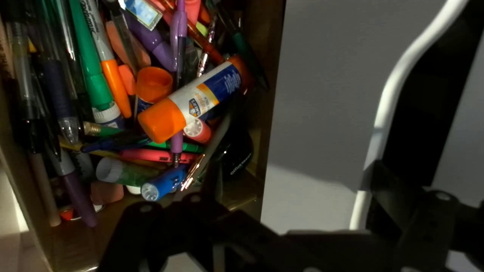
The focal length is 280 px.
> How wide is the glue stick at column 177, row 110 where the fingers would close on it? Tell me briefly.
0.026 m
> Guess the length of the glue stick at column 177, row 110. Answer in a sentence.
My estimate is 0.098 m.
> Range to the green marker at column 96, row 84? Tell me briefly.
Approximately 0.218 m.
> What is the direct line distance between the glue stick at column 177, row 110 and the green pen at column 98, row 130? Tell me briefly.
Close to 0.065 m.
